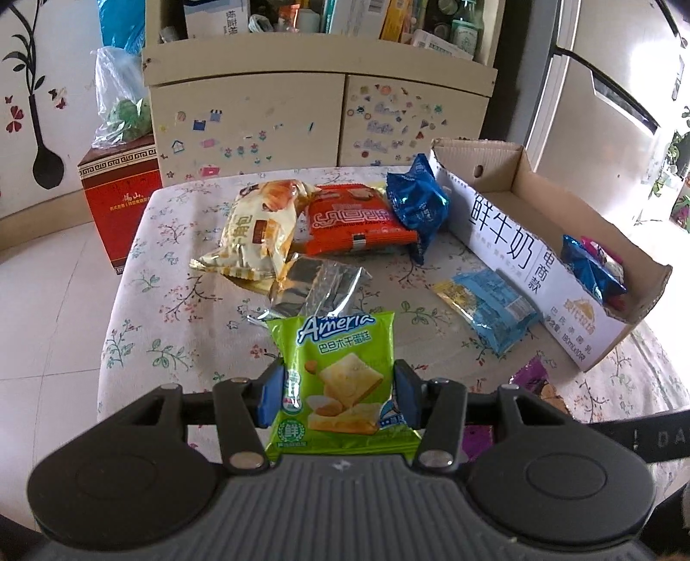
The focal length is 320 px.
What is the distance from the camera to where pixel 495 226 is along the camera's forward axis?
0.28 meters

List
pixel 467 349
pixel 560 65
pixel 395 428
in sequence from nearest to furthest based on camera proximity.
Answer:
pixel 395 428
pixel 467 349
pixel 560 65

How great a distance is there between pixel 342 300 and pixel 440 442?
161 mm

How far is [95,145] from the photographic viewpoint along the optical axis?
48.4 centimetres

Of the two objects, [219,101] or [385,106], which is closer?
[219,101]

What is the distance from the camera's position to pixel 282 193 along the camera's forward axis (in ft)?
0.82

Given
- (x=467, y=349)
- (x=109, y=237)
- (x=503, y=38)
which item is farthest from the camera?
(x=109, y=237)

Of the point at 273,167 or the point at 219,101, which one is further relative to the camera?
the point at 273,167

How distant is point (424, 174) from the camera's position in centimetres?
29.8

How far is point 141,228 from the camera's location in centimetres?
32.1

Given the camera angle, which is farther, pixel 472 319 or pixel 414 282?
pixel 414 282

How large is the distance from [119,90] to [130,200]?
0.796 feet

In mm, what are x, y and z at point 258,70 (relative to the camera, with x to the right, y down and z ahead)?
(-105, -280, 331)

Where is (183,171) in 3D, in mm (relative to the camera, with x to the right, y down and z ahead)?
(-223, -167, 395)

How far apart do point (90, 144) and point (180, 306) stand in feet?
2.75

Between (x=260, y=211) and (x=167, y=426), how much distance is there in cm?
18.5

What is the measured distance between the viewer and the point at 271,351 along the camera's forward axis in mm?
218

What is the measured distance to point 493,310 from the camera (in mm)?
240

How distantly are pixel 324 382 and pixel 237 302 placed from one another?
0.439ft

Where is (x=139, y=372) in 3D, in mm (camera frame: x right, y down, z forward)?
(-143, 59, 190)

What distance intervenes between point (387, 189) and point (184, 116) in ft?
0.95

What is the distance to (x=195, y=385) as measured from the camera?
0.19 metres

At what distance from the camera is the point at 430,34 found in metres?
0.36
